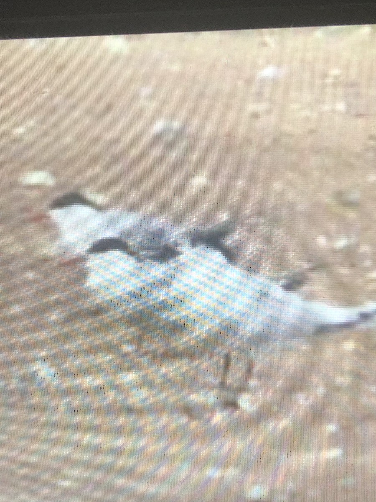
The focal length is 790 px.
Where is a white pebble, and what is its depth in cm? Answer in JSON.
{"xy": [37, 178], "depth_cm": 104.3}
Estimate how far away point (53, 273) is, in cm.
96.4
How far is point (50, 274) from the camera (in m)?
0.963
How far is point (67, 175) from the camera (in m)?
1.044
